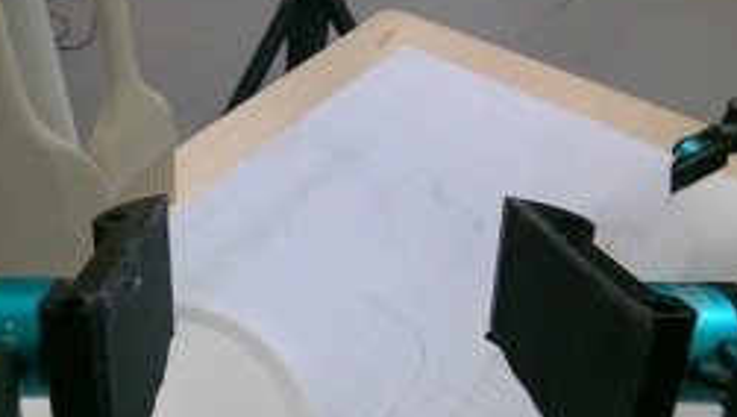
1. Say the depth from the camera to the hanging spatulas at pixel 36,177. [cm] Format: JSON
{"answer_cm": 15.2}
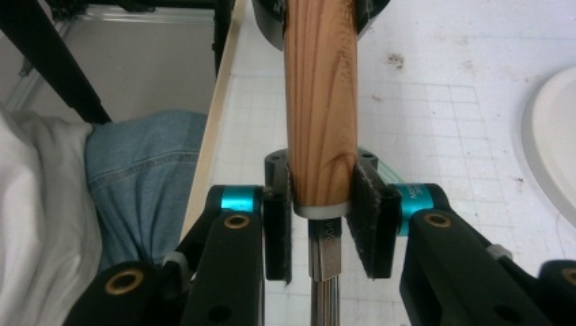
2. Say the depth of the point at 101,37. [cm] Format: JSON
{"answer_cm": 126.4}
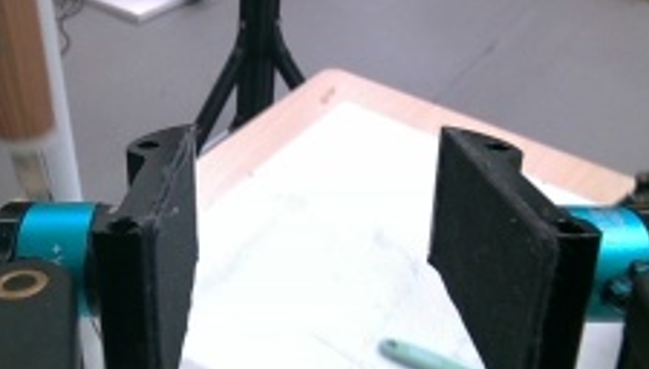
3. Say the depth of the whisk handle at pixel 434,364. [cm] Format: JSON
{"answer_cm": 49.9}
